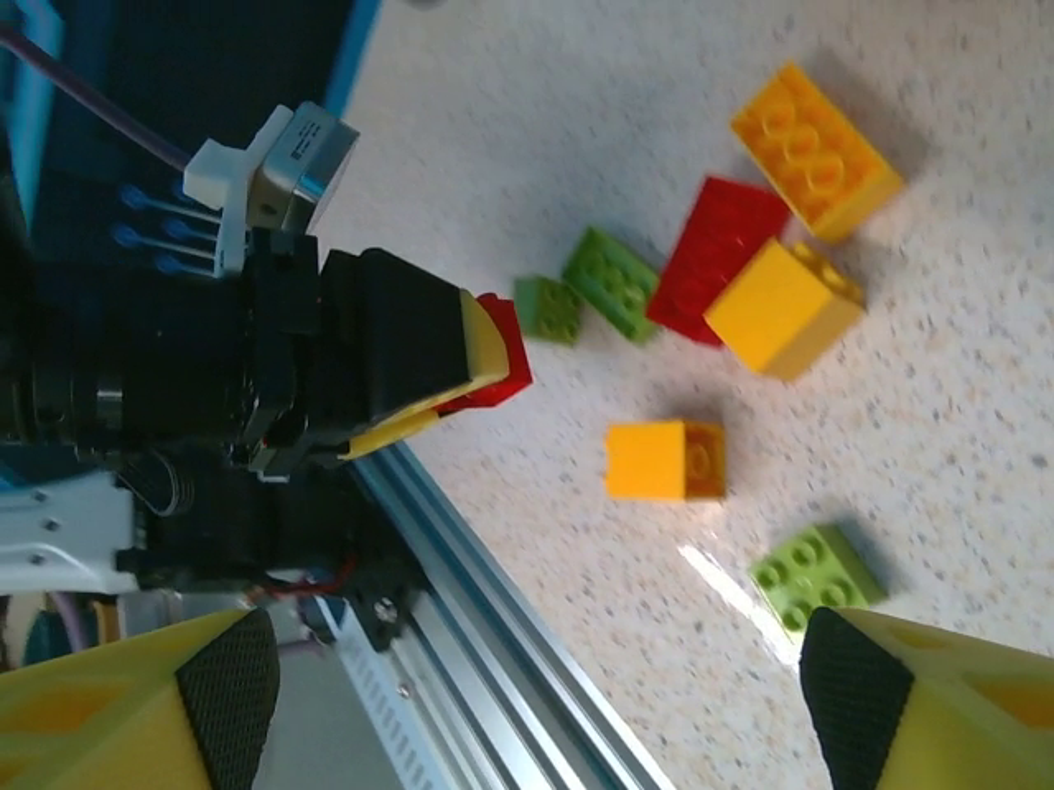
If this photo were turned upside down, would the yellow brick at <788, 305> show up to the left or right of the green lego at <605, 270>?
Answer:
left
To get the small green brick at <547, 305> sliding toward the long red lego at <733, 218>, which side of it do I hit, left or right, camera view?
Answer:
left
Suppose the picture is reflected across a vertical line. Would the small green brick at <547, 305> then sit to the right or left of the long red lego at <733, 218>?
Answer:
right
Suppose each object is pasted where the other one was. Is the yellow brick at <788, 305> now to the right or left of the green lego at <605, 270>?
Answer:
left
